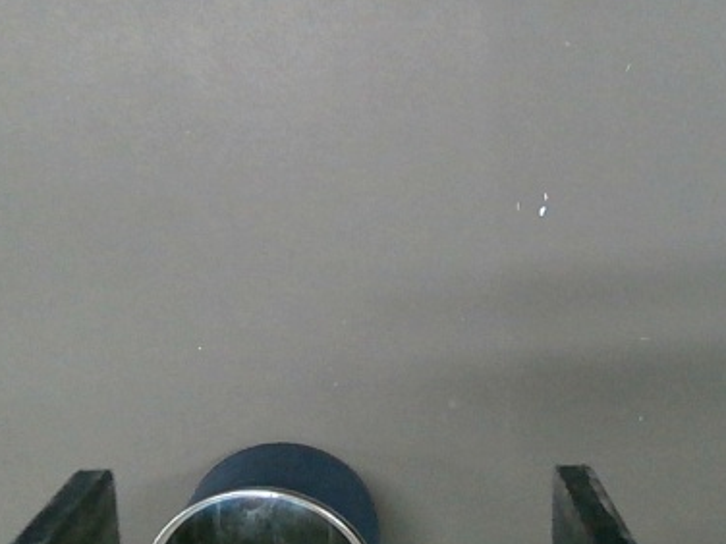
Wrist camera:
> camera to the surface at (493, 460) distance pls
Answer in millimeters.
600
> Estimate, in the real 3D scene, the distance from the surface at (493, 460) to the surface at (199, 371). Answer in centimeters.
24.3
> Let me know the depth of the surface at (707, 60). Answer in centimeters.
52.0
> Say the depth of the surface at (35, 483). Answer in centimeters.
63.0
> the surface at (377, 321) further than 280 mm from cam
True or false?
True.
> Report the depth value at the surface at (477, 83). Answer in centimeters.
53.5
